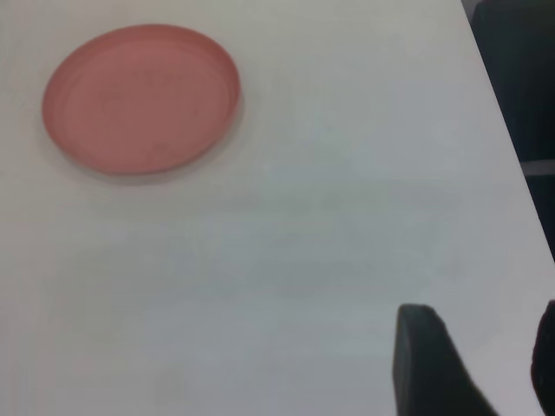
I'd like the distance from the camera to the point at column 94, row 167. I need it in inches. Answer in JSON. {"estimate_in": 20.2}
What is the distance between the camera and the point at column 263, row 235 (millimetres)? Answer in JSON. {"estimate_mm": 484}
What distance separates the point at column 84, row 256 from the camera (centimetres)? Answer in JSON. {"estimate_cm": 47.6}
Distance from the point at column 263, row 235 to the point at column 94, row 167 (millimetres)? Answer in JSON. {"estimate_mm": 178}
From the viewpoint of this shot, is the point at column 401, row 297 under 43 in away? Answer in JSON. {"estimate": true}
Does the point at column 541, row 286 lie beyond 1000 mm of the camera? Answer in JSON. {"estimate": false}
